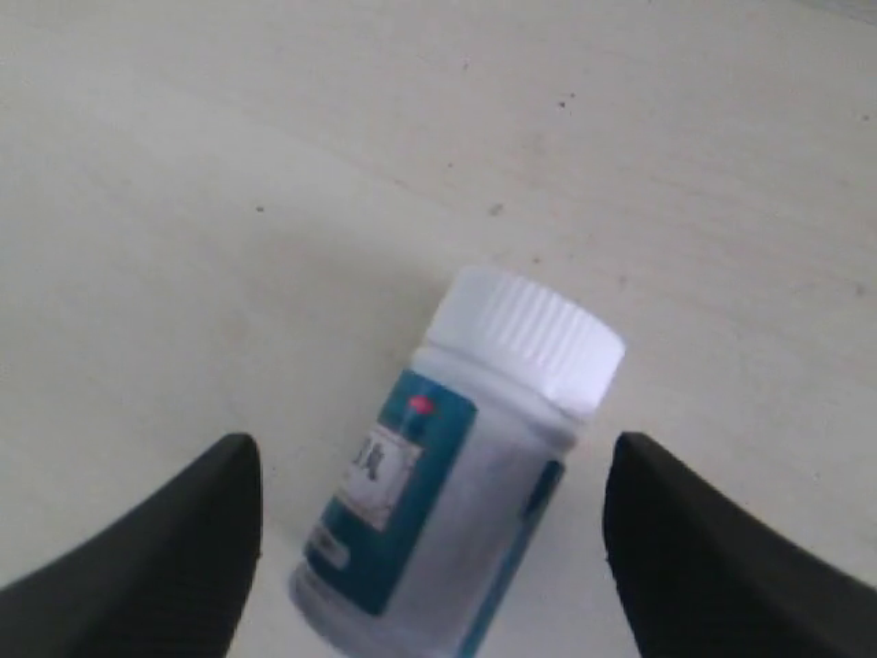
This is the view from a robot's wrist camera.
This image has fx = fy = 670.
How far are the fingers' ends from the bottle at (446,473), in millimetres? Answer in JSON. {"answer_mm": 15}
